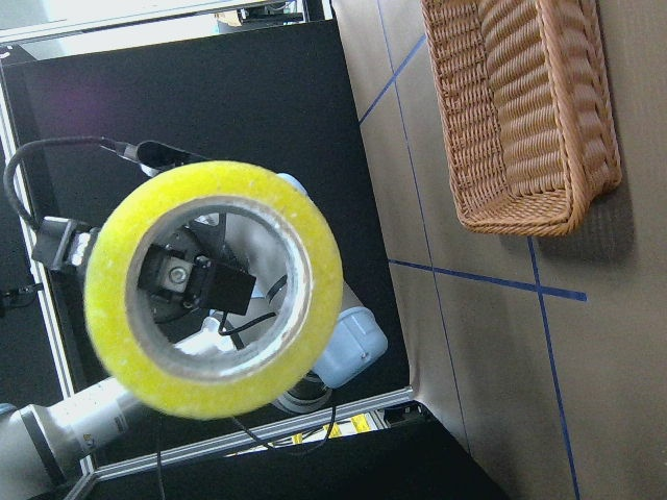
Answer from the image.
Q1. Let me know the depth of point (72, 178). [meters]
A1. 1.31m

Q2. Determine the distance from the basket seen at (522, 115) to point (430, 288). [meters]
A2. 0.56m

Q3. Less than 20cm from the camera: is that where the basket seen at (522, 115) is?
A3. No

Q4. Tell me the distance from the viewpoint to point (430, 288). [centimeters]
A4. 104cm

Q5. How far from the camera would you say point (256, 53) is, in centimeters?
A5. 136cm

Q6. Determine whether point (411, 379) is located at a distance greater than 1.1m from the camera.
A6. Yes

